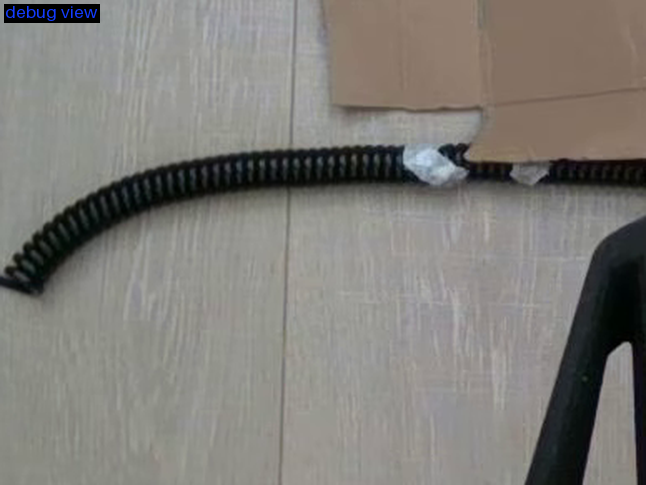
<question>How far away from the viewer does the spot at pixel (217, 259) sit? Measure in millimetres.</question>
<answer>644 millimeters</answer>
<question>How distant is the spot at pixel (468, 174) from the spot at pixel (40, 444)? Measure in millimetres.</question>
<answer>288 millimeters</answer>
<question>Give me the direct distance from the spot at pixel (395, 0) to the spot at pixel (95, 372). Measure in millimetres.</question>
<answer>271 millimeters</answer>
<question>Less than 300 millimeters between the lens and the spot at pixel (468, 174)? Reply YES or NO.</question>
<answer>NO</answer>
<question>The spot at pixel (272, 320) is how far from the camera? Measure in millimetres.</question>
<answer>635 millimeters</answer>
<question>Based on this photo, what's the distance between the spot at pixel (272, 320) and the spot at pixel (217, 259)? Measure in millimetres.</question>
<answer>47 millimeters</answer>
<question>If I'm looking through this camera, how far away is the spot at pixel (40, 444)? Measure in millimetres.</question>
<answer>661 millimeters</answer>
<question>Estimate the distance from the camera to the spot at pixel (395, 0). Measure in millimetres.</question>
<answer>629 millimeters</answer>
